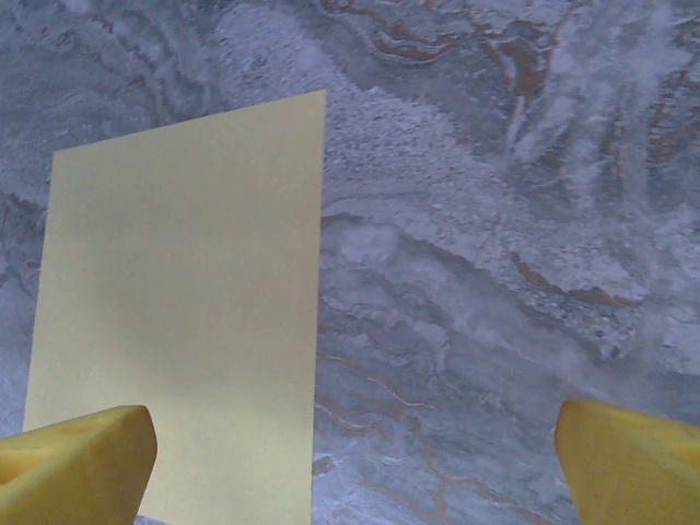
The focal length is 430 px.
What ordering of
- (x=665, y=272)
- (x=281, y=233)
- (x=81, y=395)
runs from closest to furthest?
(x=665, y=272)
(x=281, y=233)
(x=81, y=395)

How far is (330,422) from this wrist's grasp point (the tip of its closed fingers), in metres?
0.080

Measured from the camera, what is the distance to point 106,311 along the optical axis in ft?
0.757

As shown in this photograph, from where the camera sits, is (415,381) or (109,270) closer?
(415,381)

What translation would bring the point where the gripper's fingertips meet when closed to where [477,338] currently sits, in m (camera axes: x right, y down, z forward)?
(0.043, -0.009, 0.055)

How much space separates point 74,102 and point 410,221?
0.784 feet

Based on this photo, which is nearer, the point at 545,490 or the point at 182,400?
the point at 545,490

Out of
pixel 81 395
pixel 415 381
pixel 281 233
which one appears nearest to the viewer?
pixel 415 381

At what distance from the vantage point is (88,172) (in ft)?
0.829

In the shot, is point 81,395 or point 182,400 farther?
point 81,395

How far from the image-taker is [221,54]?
8.57 inches

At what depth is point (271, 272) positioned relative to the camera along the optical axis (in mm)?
188

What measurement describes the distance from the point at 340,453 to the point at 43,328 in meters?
0.204

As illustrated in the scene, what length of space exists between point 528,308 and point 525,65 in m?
0.087

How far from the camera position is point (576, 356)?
13.5 cm

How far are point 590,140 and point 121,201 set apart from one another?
22.8cm

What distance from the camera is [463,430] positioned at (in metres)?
0.146

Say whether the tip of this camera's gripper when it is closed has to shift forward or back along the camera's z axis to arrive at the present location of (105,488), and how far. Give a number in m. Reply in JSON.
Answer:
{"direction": "back", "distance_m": 0.017}

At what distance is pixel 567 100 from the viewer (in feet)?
0.476

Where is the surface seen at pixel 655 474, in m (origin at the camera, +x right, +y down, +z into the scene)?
(0.047, 0.033, 0.066)

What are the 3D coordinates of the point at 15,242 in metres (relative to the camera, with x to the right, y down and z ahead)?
(-0.219, -0.014, 0.276)

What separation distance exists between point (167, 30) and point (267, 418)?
21.6 centimetres

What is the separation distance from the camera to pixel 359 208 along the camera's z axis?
17.4 centimetres

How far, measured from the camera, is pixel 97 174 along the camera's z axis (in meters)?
0.248

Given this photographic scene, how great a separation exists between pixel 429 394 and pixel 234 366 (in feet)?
0.290

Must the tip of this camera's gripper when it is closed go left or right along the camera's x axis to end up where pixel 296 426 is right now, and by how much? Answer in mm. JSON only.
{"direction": "left", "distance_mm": 23}

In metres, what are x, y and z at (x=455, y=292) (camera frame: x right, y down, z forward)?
(0.037, 0.011, 0.153)
